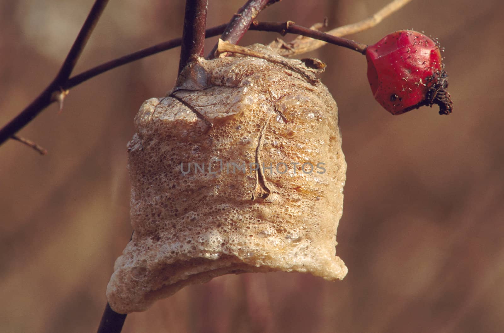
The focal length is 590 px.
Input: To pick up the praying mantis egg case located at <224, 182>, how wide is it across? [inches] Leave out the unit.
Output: 1.0
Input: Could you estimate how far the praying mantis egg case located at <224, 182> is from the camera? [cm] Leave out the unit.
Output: 5.6
